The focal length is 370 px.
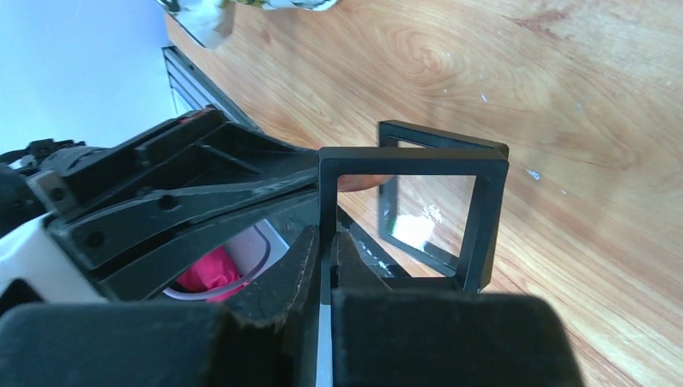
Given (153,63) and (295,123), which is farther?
(153,63)

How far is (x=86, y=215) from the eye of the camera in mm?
158

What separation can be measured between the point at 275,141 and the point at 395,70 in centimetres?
9.2

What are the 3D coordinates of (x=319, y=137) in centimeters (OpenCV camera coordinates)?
(-2.0, -5.1, 33.7)

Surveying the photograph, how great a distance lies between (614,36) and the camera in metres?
0.137

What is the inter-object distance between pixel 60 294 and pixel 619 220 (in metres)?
0.251

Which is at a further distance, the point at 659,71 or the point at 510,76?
the point at 510,76

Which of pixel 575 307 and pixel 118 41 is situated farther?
pixel 118 41

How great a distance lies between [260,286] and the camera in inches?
3.47

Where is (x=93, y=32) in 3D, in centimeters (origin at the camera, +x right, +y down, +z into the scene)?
(-39.8, -26.0, 58.5)

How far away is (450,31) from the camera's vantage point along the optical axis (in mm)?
192

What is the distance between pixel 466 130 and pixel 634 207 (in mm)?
86

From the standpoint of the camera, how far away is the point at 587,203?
0.549 feet

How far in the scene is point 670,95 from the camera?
0.131 metres

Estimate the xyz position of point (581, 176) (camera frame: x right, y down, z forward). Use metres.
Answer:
(0.109, -0.008, 0.165)

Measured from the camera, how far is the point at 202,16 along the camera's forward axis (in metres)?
0.263

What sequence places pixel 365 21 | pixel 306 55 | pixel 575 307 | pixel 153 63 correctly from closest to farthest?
pixel 575 307 < pixel 365 21 < pixel 306 55 < pixel 153 63

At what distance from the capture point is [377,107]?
25.9 centimetres

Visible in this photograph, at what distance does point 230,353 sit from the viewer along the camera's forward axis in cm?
3.8

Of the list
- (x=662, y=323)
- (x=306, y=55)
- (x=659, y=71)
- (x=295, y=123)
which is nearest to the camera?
(x=659, y=71)

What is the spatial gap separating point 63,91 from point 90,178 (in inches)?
22.70

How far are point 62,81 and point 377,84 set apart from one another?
1.976ft

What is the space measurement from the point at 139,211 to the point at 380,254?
0.209 metres
